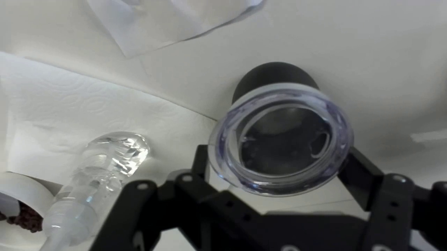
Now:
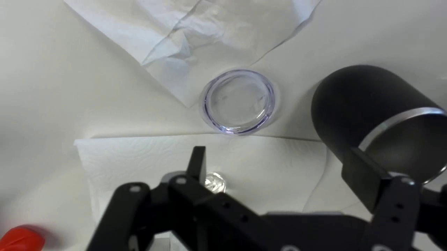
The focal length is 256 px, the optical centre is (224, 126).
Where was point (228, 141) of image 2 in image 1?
[158, 105]
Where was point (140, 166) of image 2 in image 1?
[65, 102]
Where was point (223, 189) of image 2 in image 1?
[146, 156]
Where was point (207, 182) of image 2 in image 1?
[131, 142]
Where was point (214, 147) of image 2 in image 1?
[144, 107]
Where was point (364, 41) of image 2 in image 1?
[304, 47]
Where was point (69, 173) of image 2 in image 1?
out of view
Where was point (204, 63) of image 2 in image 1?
[150, 18]
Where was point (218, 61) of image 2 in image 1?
[164, 19]
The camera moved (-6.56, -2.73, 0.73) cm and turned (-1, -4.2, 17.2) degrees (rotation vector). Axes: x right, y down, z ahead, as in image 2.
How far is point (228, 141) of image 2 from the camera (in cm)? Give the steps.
Same point in image 1: (158, 105)
Lens distortion: small
Without the rotation = (158, 105) rotated by (1, 4.2, -17.2) degrees = (174, 118)
Parallax in x = 174 - 228 = -54 px
Pixels from centre = 174 - 224 = -50 px
Depth = (focal length × move right - pixels from centre × move ahead) / parallax = (256 × (-6.56) - (-50) × 0.73) / (-54) = (-1679.36 - (-36.5)) / (-54) = -1642.86 / (-54) = 30.4 cm
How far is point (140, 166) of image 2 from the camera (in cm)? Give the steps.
Same point in image 1: (65, 102)
Lens distortion: small
Without the rotation = (65, 102) rotated by (1, 4.2, -17.2) degrees = (89, 142)
Parallax in x = 89 - 140 = -51 px
Pixels from centre = 89 - 224 = -135 px
Depth = (focal length × move right - pixels from centre × move ahead) / parallax = (256 × (-6.56) - (-135) × 0.73) / (-51) = (-1679.36 - (-98.55)) / (-51) = -1580.81 / (-51) = 31.0 cm
